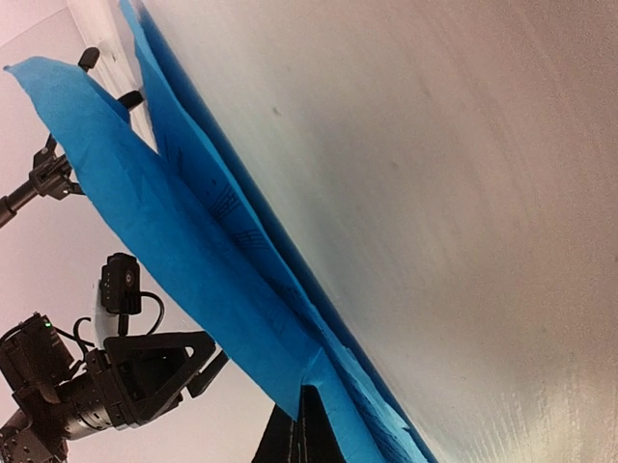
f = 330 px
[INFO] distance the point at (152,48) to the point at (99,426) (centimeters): 29.6
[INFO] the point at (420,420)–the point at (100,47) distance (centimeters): 30.4
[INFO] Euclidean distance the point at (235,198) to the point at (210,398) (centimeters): 47.4
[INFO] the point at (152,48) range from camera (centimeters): 7.9
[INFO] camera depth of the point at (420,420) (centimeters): 7.7
